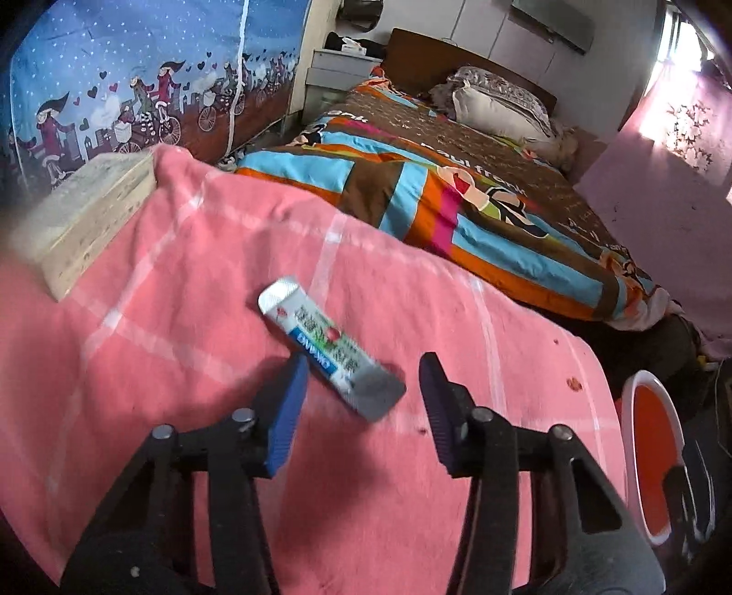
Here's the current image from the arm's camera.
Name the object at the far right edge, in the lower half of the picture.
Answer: A round orange-red container with a white rim
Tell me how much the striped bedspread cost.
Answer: The photo doesn't show what the bedspread cost, so I can't tell.
dist the toothpaste-style wrapper near <330, 355> to the pink checked cloth near <183, 321>? Use a full sentence.
Answer: A string stretched from the toothpaste-style wrapper near <330, 355> to the pink checked cloth near <183, 321> would measure 0.074 m.
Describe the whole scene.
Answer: A dark two-fingered gripper reaches over a pink cloth with pale lines, where a small printed packet lies between its fingers. A pale block sits to the left, and behind the cloth is a bed with a colourful striped cover and pillows. An illustrated blue hanging with figures on bicycles covers the upper left, and light comes through a pink curtain on the right.
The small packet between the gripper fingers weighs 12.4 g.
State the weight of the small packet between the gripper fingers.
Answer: 12.4 g
